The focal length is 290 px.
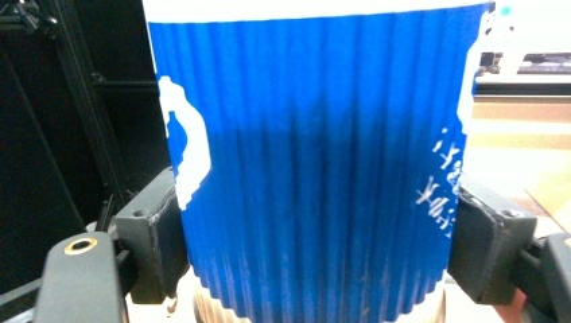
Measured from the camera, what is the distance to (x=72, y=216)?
3.894ft

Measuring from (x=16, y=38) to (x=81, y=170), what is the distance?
20.44 inches

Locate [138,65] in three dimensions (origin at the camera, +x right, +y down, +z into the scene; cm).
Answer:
(-56.6, -37.0, 112.4)

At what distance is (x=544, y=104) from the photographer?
123.8cm

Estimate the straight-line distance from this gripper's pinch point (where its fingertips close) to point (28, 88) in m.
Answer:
1.28

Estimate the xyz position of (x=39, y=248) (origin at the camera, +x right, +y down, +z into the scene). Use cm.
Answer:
(-90.7, 32.3, 107.5)

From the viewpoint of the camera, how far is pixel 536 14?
55.74 inches

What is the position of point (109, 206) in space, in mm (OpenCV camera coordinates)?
(-819, 213, 1362)

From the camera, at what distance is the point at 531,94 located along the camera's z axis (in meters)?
0.90

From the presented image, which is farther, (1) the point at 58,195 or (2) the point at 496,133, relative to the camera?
(2) the point at 496,133

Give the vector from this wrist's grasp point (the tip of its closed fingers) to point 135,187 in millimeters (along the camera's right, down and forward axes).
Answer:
(-729, 122, 1294)

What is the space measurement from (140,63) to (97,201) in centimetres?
66.5

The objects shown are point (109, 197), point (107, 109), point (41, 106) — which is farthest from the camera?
point (109, 197)

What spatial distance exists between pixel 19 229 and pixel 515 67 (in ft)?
6.91

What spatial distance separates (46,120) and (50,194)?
0.909 ft

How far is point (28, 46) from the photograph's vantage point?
979 millimetres

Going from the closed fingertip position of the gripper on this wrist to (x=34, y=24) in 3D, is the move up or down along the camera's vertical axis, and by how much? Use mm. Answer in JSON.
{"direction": "up", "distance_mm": 452}

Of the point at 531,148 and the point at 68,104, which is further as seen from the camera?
the point at 531,148

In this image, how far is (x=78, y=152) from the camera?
1.20 meters

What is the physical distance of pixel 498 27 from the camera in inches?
57.96

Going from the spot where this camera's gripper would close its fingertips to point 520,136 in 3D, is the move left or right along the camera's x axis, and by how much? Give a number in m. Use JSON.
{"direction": "right", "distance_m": 1.054}

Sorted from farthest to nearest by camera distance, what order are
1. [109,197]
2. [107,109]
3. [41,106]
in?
[109,197], [107,109], [41,106]

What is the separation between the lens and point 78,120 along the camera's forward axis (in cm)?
118.6

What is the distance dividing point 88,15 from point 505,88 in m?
1.46

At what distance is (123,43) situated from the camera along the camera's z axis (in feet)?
3.59

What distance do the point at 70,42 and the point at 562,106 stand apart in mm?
1965
